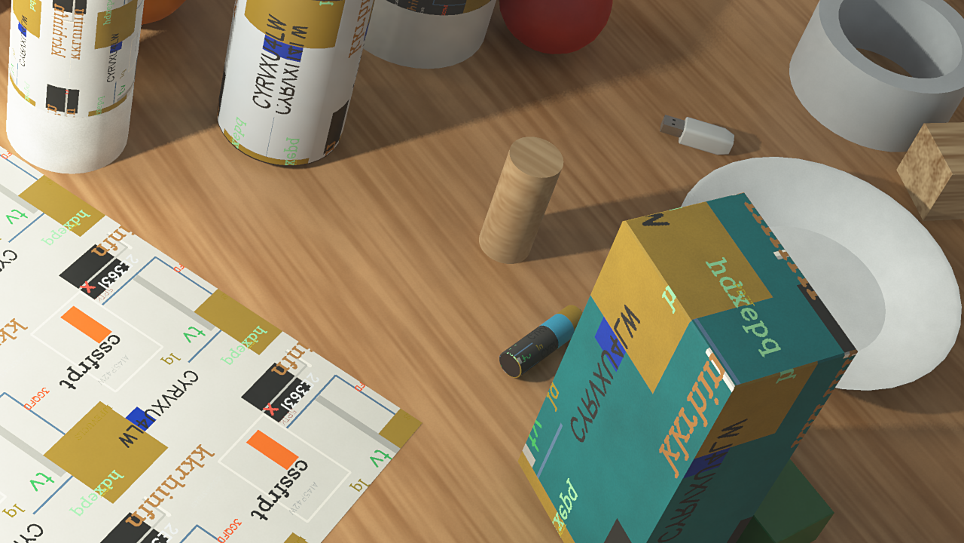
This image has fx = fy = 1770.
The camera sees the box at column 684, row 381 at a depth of 685 mm.
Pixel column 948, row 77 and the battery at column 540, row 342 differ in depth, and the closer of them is the battery at column 540, row 342.
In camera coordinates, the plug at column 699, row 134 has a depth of 985 mm.
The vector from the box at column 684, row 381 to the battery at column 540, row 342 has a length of 180 mm.
